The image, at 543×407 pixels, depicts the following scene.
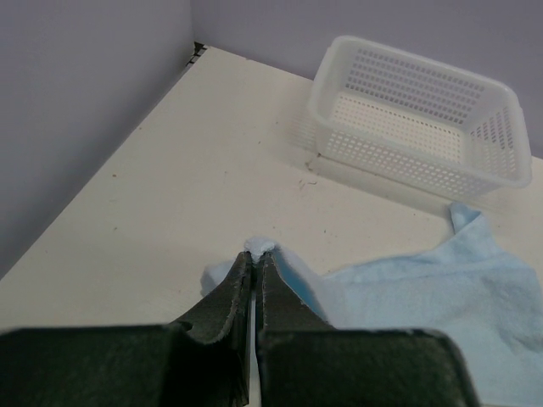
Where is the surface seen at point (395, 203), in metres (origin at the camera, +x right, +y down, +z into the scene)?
(0.197, -0.005, 0.547)

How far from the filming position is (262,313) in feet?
0.28

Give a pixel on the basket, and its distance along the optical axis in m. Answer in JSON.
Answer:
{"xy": [419, 114], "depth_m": 0.671}

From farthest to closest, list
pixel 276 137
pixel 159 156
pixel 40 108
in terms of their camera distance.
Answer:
pixel 276 137 > pixel 159 156 > pixel 40 108

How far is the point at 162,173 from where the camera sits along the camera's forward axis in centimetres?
51.5

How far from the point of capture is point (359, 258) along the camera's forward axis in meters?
0.48

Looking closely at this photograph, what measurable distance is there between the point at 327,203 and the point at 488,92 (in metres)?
0.38

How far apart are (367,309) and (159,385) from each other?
447mm

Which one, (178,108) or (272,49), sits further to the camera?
(272,49)

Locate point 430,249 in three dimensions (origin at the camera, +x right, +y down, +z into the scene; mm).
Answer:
(236, 67, 506)

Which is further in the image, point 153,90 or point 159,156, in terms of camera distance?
point 153,90

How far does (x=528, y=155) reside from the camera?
50.0cm

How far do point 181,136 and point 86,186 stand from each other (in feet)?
0.56

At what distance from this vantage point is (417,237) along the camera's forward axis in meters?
0.51

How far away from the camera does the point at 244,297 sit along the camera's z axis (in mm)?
98

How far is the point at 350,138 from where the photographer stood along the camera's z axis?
50.1 centimetres

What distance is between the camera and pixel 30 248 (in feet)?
1.39

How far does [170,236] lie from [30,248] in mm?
174
